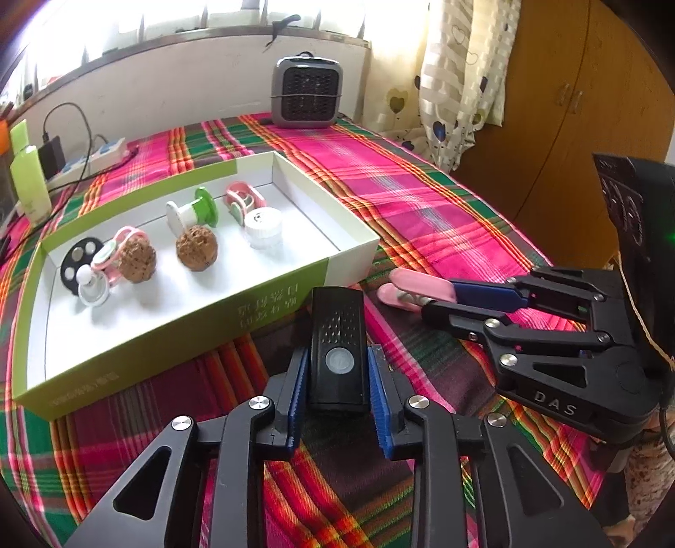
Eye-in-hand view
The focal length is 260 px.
(1) Tell me which of the spot at pixel (244, 134) and the black remote at (337, 350) is more distant from the lens. Tell me briefly.
Solution: Looks like the spot at pixel (244, 134).
(2) Tell me which of the spot at pixel (412, 433) and the spot at pixel (460, 343) is more distant from the lens. Tell me briefly.
Solution: Looks like the spot at pixel (460, 343).
(3) Tell me which of the spot at pixel (159, 256) and the spot at pixel (319, 382) is more distant from the lens. Tell me briefly.
Solution: Looks like the spot at pixel (159, 256).
(4) Tell me which of the spot at pixel (331, 323) and the spot at pixel (417, 321) is more distant from the lens. Tell me briefly.
Solution: Looks like the spot at pixel (417, 321).
